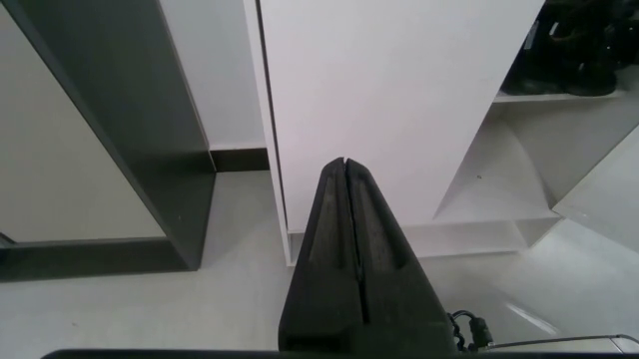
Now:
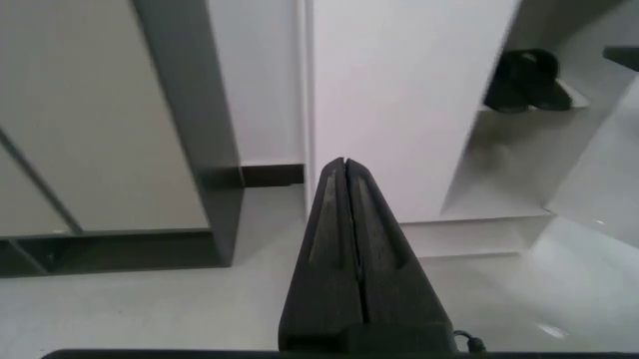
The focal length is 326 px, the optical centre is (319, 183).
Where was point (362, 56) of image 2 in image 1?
[338, 40]
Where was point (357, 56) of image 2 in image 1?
[331, 40]
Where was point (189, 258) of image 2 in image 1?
[152, 260]
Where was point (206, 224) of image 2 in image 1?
[162, 231]
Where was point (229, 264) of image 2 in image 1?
[196, 266]
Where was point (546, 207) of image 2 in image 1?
[553, 209]
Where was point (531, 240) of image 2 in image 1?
[533, 240]
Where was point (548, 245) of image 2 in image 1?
[550, 241]
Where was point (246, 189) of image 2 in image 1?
[217, 175]
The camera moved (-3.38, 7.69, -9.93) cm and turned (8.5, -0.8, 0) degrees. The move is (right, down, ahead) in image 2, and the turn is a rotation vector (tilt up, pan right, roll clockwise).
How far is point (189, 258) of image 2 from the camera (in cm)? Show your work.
Match in image 1: (152, 260)
Lens distortion: small
Without the rotation = (152, 260) rotated by (-8.5, 0.8, 0) degrees = (150, 313)
Shift in y = 313 − 258 = 55 px
Pixels from centre = 313 − 183 = 130 px
Depth = (focal length × move down − pixels from centre × move ahead) / shift = (326 × 7.69 − 130 × (-9.93)) / 55 = (2506.94 − (-1290.9)) / 55 = 3797.84 / 55 = 69.1 cm
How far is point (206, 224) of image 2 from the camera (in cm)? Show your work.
Match in image 1: (162, 231)
Lens distortion: small
Without the rotation = (162, 231) rotated by (-8.5, 0.8, 0) degrees = (162, 281)
Shift in y = 281 − 224 = 57 px
Pixels from centre = 281 − 183 = 98 px
Depth = (focal length × move down − pixels from centre × move ahead) / shift = (326 × 7.69 − 98 × (-9.93)) / 57 = (2506.94 − (-973.14)) / 57 = 3480.08 / 57 = 61.1 cm
